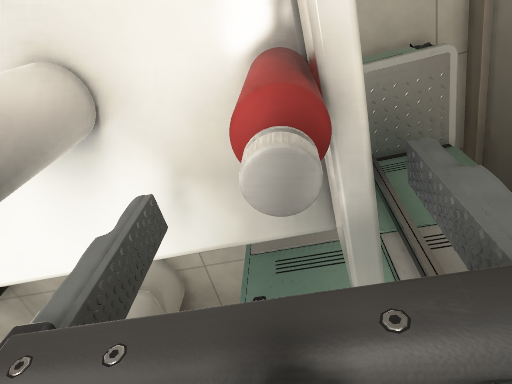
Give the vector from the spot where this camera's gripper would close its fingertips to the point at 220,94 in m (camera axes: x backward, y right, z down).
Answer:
(-0.028, -0.028, -0.049)

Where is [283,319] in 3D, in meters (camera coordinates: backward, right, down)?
(-0.061, 0.005, 0.023)

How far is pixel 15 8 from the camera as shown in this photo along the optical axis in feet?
0.540

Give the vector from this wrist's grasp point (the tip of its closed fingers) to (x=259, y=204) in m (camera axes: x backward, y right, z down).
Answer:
(0.069, -0.008, 0.005)

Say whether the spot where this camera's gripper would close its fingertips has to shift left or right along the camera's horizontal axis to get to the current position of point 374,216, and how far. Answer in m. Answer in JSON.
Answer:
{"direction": "right", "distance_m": 0.040}

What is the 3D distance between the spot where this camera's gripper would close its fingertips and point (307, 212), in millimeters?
68

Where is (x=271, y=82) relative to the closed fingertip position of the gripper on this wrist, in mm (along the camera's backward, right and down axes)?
(52, -4, -30)

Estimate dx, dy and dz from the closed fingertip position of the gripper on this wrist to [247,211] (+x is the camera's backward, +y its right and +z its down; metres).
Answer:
(-0.064, -0.014, 0.014)

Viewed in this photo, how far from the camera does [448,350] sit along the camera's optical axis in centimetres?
4.9

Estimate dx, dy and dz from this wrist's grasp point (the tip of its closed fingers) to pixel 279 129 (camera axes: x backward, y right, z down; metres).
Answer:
(0.069, -0.003, -0.013)

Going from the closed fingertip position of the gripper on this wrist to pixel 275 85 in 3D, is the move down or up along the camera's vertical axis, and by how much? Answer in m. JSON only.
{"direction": "up", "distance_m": 0.029}

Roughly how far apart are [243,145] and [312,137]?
2.0 centimetres

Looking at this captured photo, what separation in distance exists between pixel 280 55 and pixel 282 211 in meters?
0.085

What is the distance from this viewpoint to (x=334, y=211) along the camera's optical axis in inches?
7.98

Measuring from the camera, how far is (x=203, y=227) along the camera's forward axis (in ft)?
0.735

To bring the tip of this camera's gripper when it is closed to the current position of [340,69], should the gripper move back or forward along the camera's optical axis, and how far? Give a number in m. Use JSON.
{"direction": "back", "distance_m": 0.038}

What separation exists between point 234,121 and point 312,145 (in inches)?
1.12

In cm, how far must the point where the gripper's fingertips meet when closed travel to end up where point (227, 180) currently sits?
6.0

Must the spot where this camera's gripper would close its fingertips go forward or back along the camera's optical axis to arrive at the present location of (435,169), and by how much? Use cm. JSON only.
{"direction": "back", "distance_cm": 3.8}

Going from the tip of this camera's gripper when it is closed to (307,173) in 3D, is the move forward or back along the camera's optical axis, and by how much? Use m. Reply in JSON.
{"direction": "back", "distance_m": 0.074}
